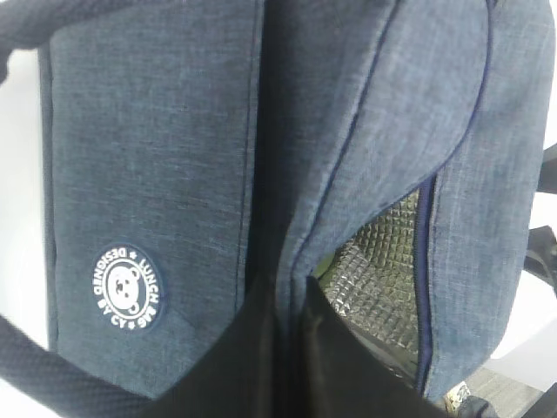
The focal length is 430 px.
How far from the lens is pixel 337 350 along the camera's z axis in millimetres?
81

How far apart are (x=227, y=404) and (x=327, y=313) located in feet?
0.121

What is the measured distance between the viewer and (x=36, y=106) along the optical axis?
0.228 metres

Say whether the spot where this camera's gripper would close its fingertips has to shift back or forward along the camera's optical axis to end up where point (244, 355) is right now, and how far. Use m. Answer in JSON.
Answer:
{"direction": "back", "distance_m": 0.041}

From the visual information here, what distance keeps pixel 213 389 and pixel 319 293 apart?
0.043m

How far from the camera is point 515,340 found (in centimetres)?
60.0

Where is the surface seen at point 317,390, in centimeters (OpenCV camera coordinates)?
(0.6, 3.1, 6.8)

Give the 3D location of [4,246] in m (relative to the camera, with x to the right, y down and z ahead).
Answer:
(-0.144, 0.028, 0.228)

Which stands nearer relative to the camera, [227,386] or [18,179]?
[227,386]

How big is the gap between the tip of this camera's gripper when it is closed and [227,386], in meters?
0.052

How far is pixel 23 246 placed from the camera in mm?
233

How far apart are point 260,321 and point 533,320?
2.193ft

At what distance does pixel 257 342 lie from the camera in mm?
84

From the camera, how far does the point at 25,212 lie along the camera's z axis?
0.232 metres

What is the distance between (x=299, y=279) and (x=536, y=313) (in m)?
0.663

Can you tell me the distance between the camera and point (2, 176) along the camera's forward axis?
22.4 cm

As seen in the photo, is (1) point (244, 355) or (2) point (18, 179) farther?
(2) point (18, 179)

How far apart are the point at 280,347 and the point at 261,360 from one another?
0.071 ft

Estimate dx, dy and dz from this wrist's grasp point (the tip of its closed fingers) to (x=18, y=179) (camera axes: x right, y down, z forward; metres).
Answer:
(-0.139, -0.040, 0.108)

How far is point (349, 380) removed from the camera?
71mm

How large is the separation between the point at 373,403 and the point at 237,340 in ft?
0.101

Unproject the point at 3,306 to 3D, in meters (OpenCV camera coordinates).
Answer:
(-0.147, 0.059, 0.230)

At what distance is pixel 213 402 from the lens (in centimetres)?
6.5
